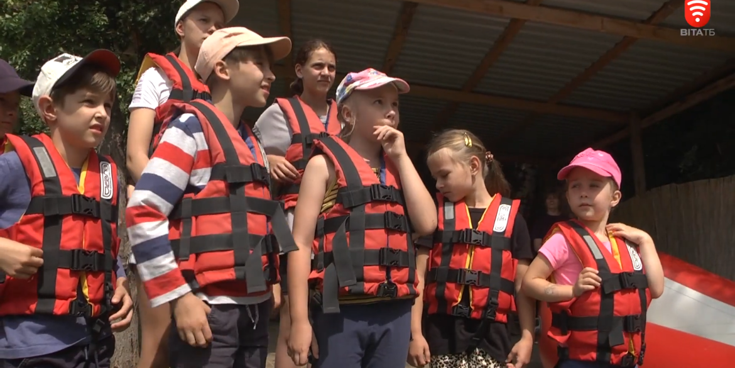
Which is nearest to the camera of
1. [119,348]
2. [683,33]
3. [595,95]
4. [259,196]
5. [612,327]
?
[259,196]

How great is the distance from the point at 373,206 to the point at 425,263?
76 centimetres

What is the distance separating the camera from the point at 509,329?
3357mm

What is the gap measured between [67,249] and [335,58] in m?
1.92

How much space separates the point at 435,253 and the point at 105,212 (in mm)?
1569

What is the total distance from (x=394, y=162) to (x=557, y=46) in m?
6.59

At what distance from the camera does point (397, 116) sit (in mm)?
2754

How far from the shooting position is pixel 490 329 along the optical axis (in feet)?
10.2

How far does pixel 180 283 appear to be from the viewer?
2.06 meters

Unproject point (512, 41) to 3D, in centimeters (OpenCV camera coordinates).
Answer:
(193, -189, 840)

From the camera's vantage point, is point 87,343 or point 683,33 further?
point 683,33

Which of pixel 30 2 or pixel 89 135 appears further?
pixel 30 2

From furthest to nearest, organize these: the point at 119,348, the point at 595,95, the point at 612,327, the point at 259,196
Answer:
1. the point at 595,95
2. the point at 119,348
3. the point at 612,327
4. the point at 259,196

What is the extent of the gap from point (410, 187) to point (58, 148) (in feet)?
4.49

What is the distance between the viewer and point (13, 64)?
19.1 feet

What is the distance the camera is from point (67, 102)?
236 centimetres

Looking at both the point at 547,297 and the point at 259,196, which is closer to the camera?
the point at 259,196

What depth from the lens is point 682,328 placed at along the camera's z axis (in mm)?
4055

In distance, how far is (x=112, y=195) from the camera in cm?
249

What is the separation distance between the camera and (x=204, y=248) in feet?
7.09

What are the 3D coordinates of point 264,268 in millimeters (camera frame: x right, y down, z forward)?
(-370, 306, 2281)

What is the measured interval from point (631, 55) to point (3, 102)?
313 inches

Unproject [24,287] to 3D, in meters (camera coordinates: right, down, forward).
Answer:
(-1.20, 0.36, 2.22)
